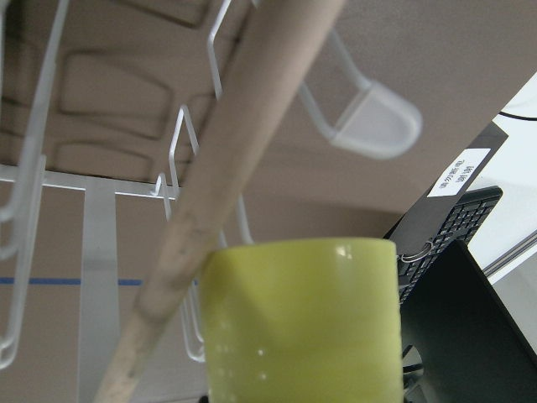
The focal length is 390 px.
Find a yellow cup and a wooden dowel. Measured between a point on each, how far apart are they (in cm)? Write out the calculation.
Yellow cup: at (300, 322), depth ≈ 10.2 cm
Wooden dowel: at (286, 33), depth ≈ 6.4 cm
Difference across the image ≈ 6.0 cm
Depth difference = 10.2 - 6.4 = 3.8 cm
Distance = sqrt(difference across the image^2 + depth difference^2) = sqrt(6.0^2 + 3.8^2) = 7.1 cm
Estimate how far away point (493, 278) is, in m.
0.981
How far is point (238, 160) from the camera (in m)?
0.080
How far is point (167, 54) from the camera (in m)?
0.236
